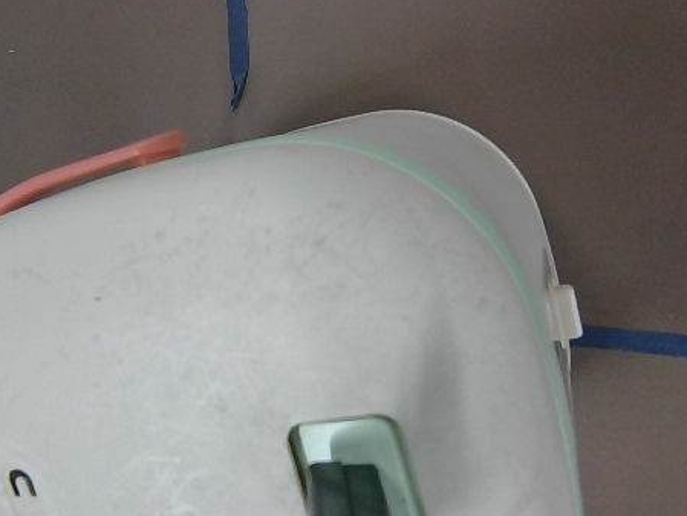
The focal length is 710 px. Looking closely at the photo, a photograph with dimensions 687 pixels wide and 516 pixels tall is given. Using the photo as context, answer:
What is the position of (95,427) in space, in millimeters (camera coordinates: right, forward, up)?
(-59, 167, -41)

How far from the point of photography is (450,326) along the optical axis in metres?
0.143

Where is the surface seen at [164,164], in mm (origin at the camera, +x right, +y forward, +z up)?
(-44, 169, 23)

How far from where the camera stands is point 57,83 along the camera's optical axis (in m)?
0.360

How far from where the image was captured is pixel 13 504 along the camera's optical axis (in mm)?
184

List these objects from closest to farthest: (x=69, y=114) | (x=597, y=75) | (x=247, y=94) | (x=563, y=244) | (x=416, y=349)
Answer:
(x=416, y=349) < (x=597, y=75) < (x=563, y=244) < (x=247, y=94) < (x=69, y=114)

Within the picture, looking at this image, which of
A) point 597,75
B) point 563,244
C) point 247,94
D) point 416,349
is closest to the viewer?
point 416,349

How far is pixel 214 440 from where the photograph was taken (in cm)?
15.7

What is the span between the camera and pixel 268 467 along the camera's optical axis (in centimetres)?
15.5

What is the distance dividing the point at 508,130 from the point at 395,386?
7.31 inches

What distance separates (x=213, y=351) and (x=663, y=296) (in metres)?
0.219

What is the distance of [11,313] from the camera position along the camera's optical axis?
168 millimetres

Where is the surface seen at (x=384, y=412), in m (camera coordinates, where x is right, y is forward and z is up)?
(0.008, 0.146, -0.032)

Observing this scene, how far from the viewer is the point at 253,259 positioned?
0.146 metres

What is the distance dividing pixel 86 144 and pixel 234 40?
0.103 m

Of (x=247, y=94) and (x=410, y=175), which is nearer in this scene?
(x=410, y=175)

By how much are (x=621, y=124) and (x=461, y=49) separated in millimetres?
71

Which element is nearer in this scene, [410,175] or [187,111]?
[410,175]

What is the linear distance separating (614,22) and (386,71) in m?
0.092

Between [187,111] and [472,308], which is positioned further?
[187,111]

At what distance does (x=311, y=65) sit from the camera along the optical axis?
0.318m

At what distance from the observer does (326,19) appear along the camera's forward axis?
31.0 centimetres

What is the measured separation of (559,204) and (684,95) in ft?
0.203
